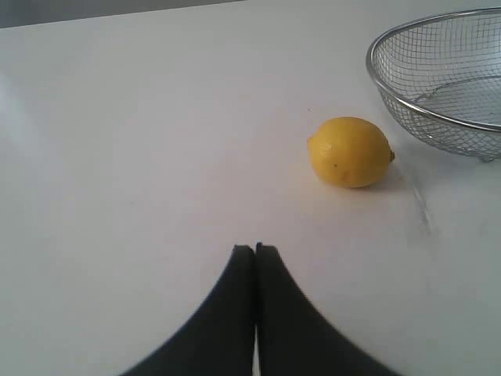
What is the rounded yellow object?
It is a lemon.
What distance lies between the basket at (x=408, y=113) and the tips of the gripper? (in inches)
9.2
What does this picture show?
A lemon and a wire mesh basket sit on a pale tabletop, with a dark pointed gripper at the bottom edge.
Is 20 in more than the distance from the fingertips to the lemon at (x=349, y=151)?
Yes.
